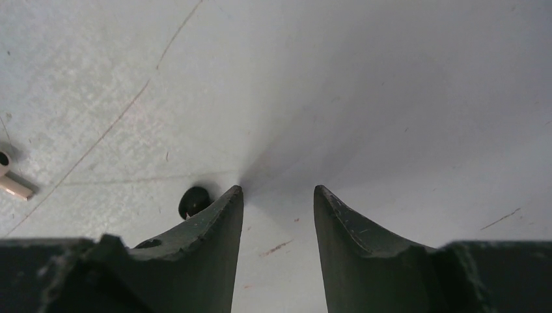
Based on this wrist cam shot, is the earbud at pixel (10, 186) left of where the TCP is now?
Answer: yes
